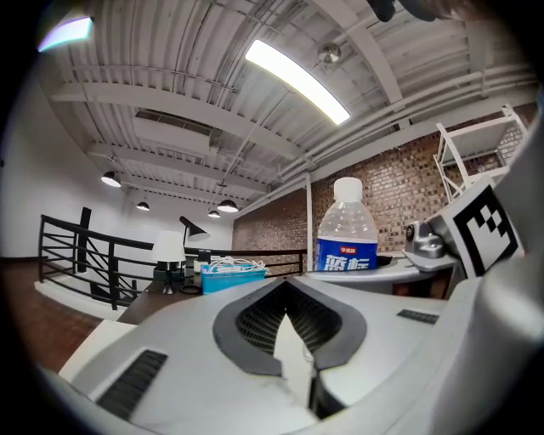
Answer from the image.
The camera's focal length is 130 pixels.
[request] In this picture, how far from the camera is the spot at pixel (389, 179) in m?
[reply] I'd say 1.36 m.
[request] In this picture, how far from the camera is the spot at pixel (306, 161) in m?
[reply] I'd say 2.16 m.
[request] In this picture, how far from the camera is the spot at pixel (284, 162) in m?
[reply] I'd say 2.71 m.
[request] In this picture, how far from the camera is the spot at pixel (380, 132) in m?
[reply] I'd say 1.40 m.
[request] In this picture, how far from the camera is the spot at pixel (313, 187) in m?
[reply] I'd say 2.46 m.
